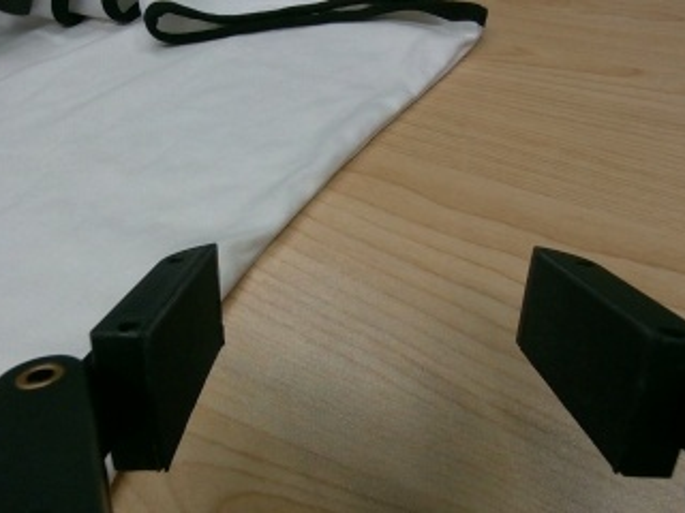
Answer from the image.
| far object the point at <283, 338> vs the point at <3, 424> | point at <283, 338> |
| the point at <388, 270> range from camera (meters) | 0.143 |
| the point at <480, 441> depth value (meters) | 0.110 |
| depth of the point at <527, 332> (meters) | 0.099 |
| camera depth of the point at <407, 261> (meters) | 0.145 |
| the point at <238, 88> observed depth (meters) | 0.210 |
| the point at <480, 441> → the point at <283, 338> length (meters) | 0.056 |
